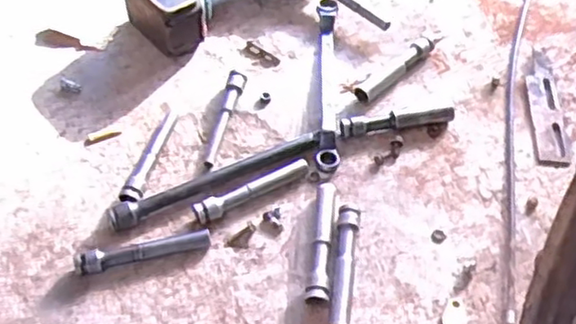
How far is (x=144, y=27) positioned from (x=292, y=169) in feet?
0.94

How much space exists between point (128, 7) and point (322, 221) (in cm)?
39.0

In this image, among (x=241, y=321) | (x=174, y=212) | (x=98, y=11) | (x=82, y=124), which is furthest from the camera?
(x=98, y=11)

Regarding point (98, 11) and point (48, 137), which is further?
point (98, 11)

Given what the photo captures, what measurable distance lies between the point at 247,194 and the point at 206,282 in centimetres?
10.1

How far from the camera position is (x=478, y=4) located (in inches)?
34.26

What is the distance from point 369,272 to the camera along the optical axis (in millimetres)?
625

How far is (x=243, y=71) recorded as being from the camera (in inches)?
30.98

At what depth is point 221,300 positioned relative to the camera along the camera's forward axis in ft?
1.99

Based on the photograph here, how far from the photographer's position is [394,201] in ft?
2.22

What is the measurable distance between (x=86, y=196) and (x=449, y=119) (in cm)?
40.4

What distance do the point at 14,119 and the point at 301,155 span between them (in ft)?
1.09

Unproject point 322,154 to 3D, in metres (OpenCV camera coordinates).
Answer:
(0.037, -0.008, 0.698)

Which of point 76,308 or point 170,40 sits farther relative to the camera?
point 170,40

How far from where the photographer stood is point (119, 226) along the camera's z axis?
636 mm

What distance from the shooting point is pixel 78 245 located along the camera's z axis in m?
0.64

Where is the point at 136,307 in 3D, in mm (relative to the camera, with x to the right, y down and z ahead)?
(-139, 134, 602)

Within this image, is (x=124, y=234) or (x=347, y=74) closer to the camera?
(x=124, y=234)

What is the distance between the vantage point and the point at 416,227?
65.6cm

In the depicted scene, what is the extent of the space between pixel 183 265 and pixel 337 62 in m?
0.32

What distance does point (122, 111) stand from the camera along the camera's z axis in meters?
0.75

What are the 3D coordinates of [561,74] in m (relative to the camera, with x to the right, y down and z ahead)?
(0.334, -0.107, 0.790)

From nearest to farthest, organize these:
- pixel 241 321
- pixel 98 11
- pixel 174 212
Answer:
pixel 241 321 → pixel 174 212 → pixel 98 11
